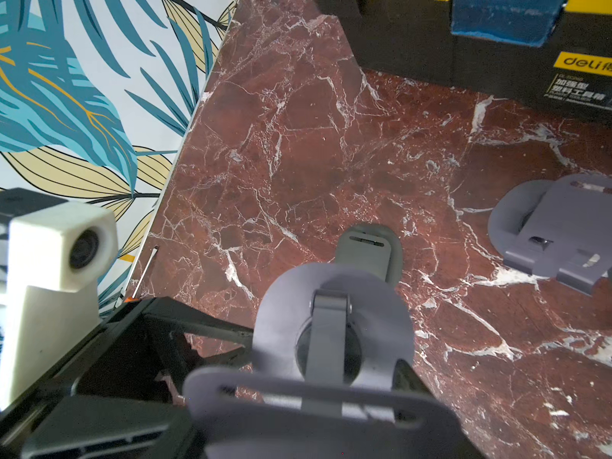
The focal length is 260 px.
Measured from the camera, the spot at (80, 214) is 118 millimeters away.
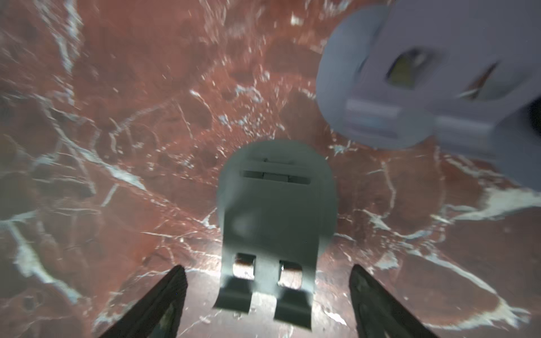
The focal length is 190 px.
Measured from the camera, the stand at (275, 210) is 113 millimeters away.
